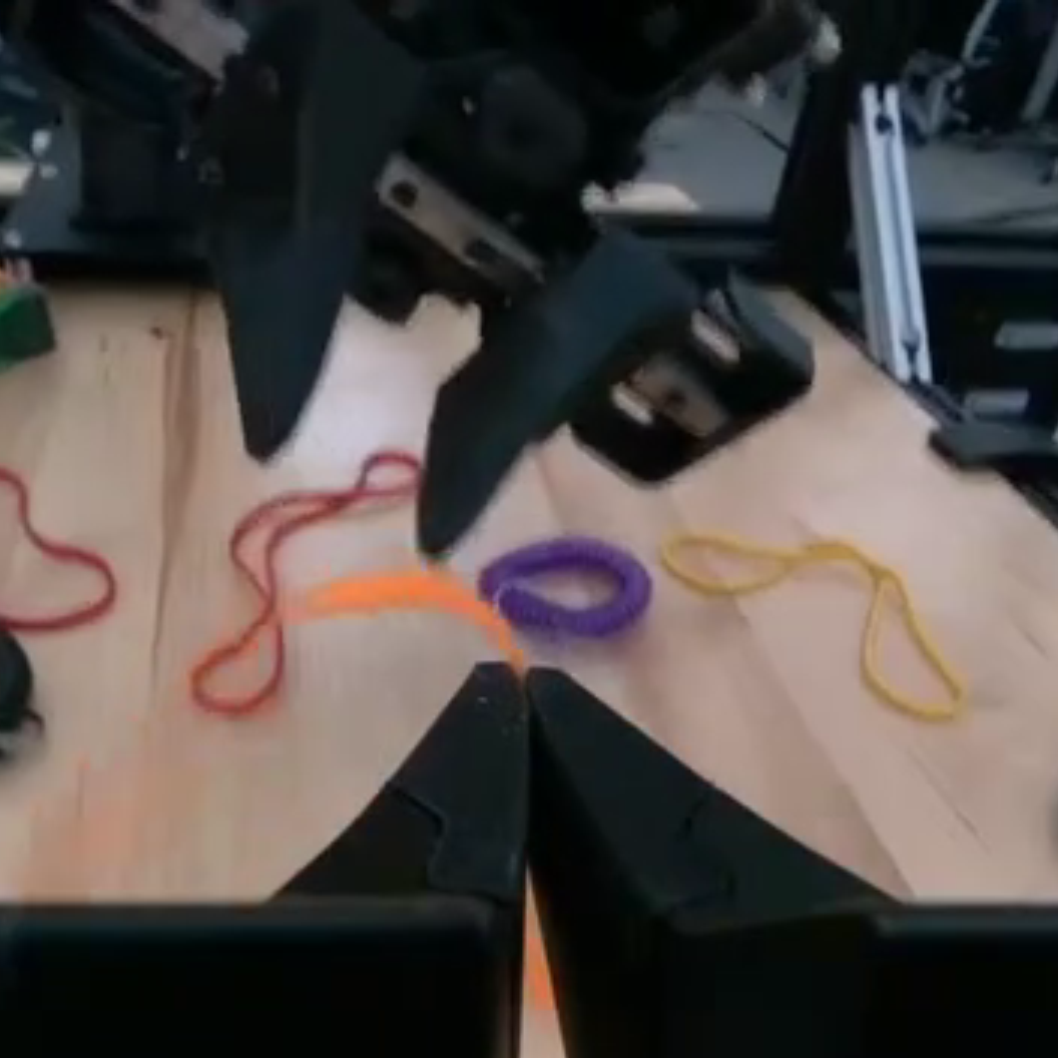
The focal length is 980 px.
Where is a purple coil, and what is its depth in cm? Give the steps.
Location: (569, 554)
Endpoints: (479, 586), (650, 586)
Apparent span = 650 - 479 = 171 px
Physical span ≈ 5.4 cm
Depth = focal length * physical span / apparent span = 980 * 5.4 / 171 = 30.9 cm
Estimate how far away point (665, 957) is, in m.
0.058
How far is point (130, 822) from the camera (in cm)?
23.4
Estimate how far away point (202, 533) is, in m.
0.326
